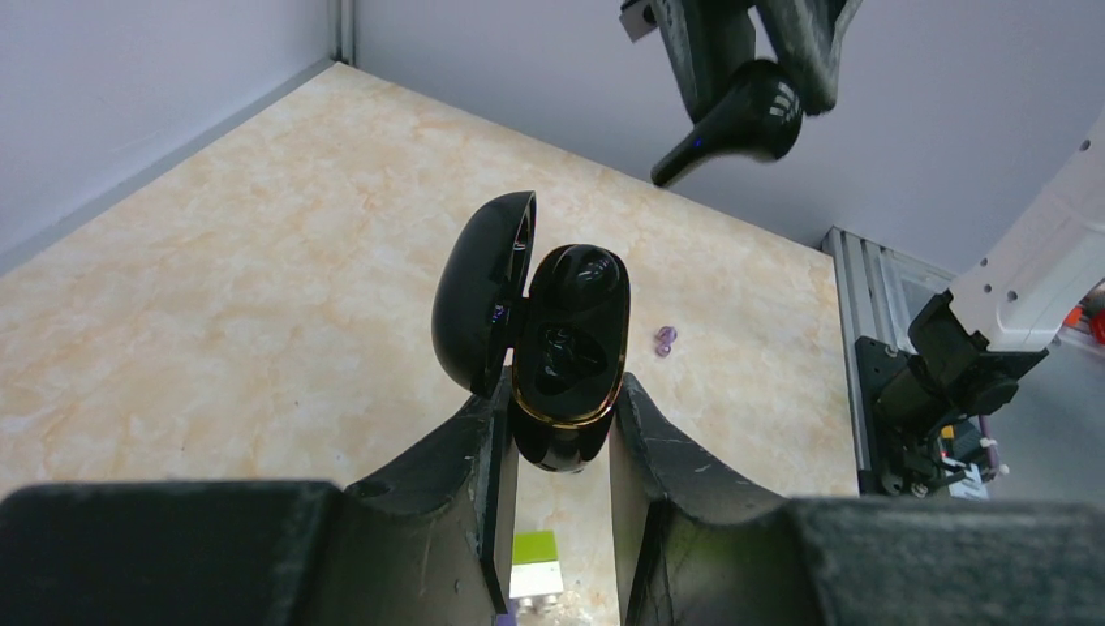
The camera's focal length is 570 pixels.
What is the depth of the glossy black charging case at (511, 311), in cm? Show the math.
True size ≈ 4.2 cm
Opposite edges: (447, 263), (617, 391)
Apparent size = √((617 - 447)² + (391 - 263)²) = 213 px
Distance = focal length × true size / apparent size = 570 × 4.2 / 213 = 11.2 cm
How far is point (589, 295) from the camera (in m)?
0.12
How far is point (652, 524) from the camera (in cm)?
6.6
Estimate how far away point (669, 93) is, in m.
0.72
